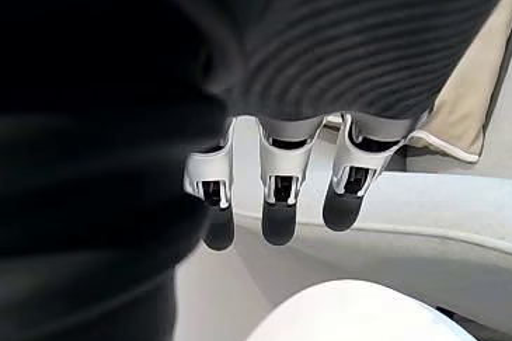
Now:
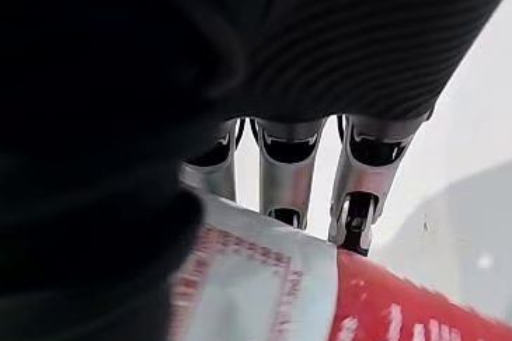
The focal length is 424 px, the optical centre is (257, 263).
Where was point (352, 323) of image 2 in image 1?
out of view
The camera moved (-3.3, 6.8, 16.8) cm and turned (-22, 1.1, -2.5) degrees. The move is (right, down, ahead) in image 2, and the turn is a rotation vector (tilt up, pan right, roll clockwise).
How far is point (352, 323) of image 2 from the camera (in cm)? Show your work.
In image 1: out of view, so can't triangulate
Depth by eye ~ 8.1 cm
